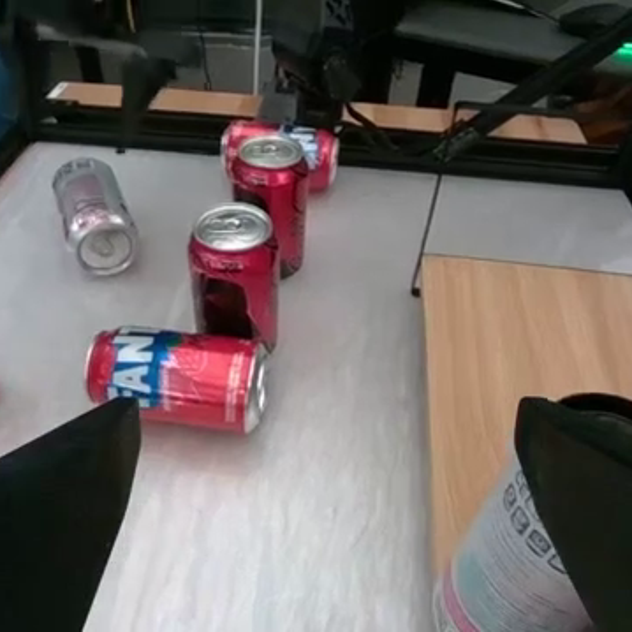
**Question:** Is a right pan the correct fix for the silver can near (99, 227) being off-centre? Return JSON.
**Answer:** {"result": "no"}

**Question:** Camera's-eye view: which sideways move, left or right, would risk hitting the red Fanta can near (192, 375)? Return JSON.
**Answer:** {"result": "left"}

